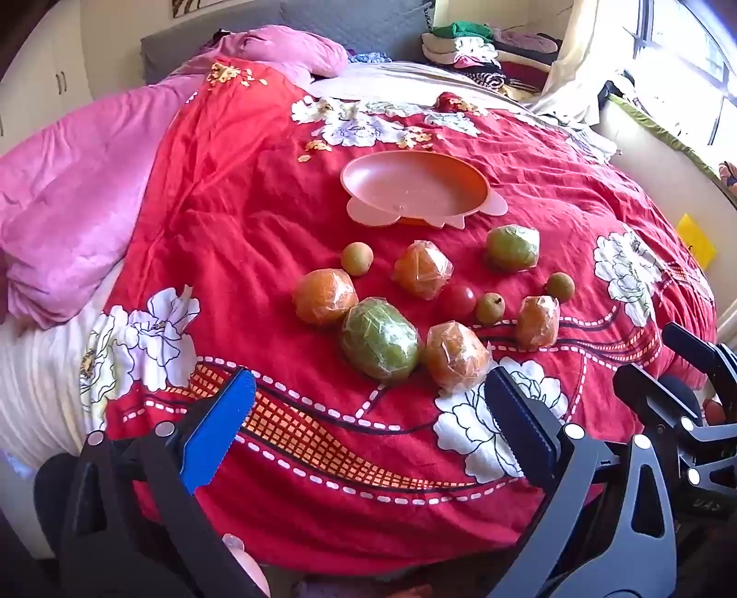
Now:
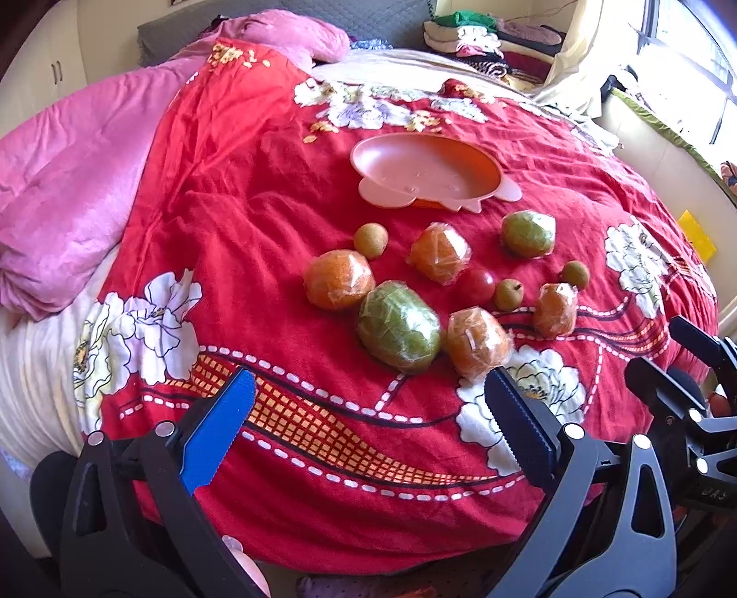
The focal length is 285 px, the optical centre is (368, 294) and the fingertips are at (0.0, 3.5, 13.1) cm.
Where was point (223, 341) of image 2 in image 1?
[219, 352]
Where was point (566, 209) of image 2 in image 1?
[554, 221]
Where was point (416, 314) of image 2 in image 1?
[394, 328]
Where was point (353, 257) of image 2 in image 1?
[337, 275]
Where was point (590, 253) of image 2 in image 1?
[578, 263]
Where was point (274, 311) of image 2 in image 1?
[265, 326]
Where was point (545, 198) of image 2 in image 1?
[533, 211]
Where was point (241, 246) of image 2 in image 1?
[236, 265]
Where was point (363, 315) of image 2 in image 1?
[345, 330]
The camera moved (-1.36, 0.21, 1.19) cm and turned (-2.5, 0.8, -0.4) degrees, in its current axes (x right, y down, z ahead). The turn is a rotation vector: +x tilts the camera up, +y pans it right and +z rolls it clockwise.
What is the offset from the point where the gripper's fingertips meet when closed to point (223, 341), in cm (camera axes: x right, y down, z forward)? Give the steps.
Match in image 1: (219, 352)
Lens distortion: too large to triangulate
Estimated depth ≈ 15.4 cm
Right of the camera ≈ -8.7 cm
Down from the camera ≈ 2.8 cm
Offset = (right, down, depth) − fingertips = (-8.7, 2.8, 15.4) − (0.0, 3.5, 13.1) = (-8.7, -0.7, 2.3) cm
Between the fingers? no
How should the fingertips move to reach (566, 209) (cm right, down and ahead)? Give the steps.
Match in image 1: (554, 221)
Lens distortion: too large to triangulate
Estimated depth ≈ 24.0 cm
Right of the camera ≈ 21.2 cm
Down from the camera ≈ -9.1 cm
Offset = (right, down, depth) − fingertips = (21.2, -9.1, 24.0) − (0.0, 3.5, 13.1) = (21.2, -12.6, 10.9) cm
Between the fingers? no
